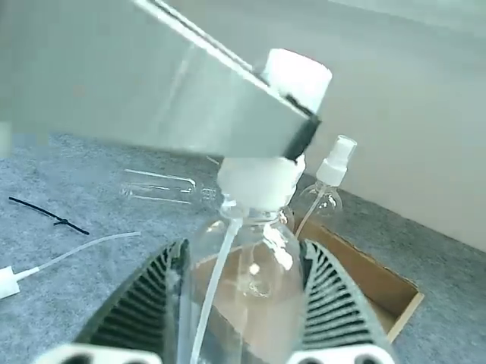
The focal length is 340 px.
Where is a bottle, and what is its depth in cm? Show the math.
Location: (244, 280)
Edges: (190, 258), (300, 263)
Apparent size = √((300 − 190)² + (263 − 258)²) = 110 px
True size ≈ 3.5 cm
Distance from the camera = focal length × true size ÷ apparent size = 340 × 3.5 ÷ 110 = 10.8 cm
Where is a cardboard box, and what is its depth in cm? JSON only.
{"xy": [393, 297], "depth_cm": 31.6}
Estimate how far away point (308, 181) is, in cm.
52.1
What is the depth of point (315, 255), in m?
0.109
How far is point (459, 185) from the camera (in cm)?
43.1
